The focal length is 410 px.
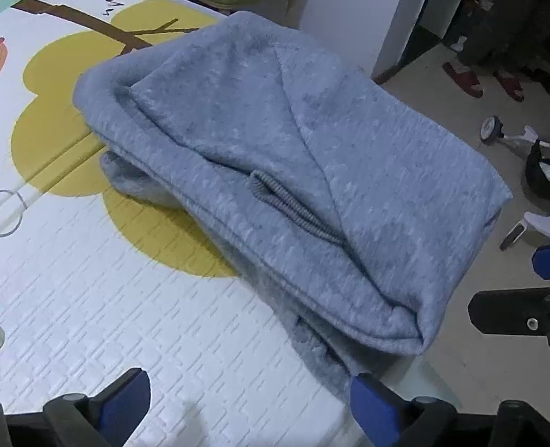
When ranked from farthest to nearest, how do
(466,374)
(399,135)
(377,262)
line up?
(466,374) → (399,135) → (377,262)

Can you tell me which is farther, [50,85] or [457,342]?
[457,342]

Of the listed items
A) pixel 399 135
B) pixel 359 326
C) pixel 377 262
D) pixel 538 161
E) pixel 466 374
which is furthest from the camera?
pixel 538 161

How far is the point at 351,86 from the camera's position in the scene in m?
0.334

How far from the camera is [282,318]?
23.7 cm

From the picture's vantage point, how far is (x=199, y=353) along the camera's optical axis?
9.07 inches

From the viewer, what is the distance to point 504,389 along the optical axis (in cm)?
101.5

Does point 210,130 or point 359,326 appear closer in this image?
point 359,326

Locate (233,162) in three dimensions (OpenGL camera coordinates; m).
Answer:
(-0.024, 0.037, -0.243)

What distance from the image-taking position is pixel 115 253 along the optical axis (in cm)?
25.9

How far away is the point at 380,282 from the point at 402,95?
1.629 m

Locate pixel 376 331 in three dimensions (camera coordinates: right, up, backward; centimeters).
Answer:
(4.5, -4.6, -17.0)

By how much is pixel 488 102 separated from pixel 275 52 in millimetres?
1866

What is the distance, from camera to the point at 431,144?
328mm

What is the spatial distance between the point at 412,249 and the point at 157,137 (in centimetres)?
16.2

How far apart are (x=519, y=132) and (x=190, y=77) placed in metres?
1.916

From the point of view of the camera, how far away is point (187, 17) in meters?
0.441

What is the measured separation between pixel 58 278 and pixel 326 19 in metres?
1.529

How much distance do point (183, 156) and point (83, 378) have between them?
142mm

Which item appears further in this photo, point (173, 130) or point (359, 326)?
point (173, 130)

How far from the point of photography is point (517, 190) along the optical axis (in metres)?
1.465

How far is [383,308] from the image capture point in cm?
20.1

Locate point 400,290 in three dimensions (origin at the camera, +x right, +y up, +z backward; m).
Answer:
(0.061, -0.031, -0.189)
